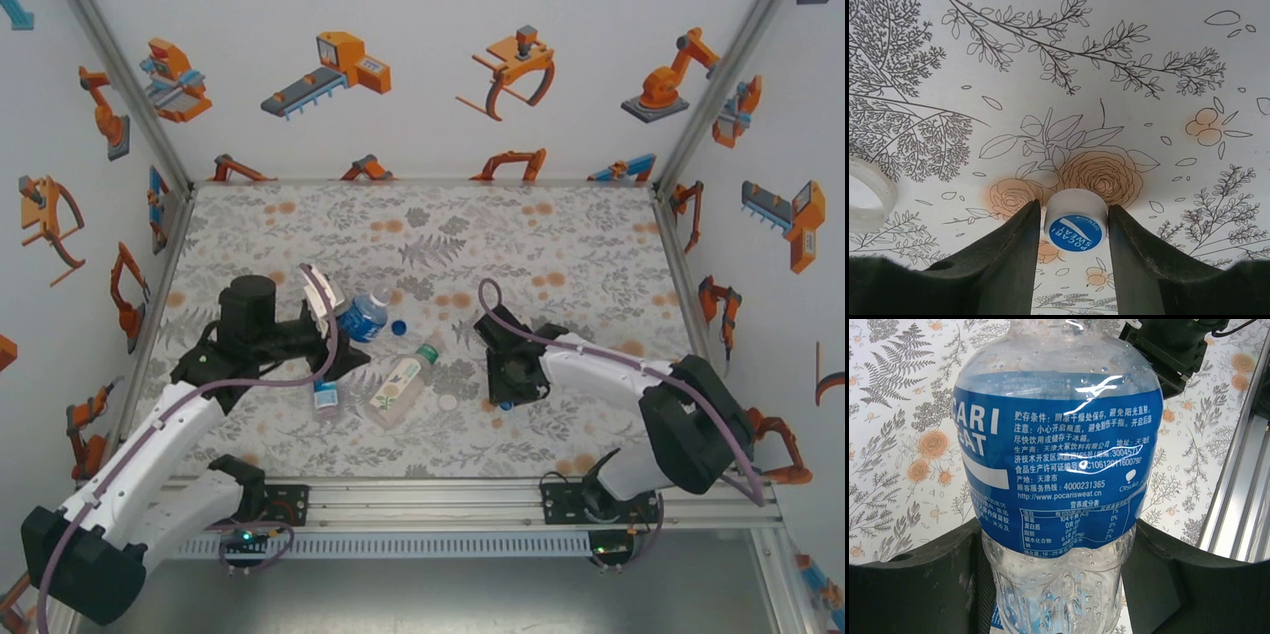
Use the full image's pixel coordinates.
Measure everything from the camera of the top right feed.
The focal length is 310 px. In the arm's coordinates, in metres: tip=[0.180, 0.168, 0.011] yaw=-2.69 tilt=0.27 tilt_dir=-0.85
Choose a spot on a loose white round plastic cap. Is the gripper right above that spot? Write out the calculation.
Loose white round plastic cap: pixel (849, 192)
Spot straight below the gripper: (1073, 208)
Offset right in the image ~ -0.110 m
Offset up in the image ~ 0.005 m
Image right, in the arm's axes = (cos(yaw), sin(yaw)) = (cos(-2.69), sin(-2.69)) = (-0.900, -0.436)
Image up, in the arm's axes = (-sin(yaw), cos(yaw)) = (0.436, -0.900)
Move = offset right * image right + offset up * image up = -0.110 * (-0.900, -0.436) + 0.005 * (0.436, -0.900) = (0.101, 0.043) m
New position = tip + move = (0.180, 0.168) + (0.101, 0.043) = (0.281, 0.211) m
Length of the move = sqrt(0.101**2 + 0.043**2) = 0.110 m
Lined up (within 0.02 m)? 0.110 >= 0.02, so no
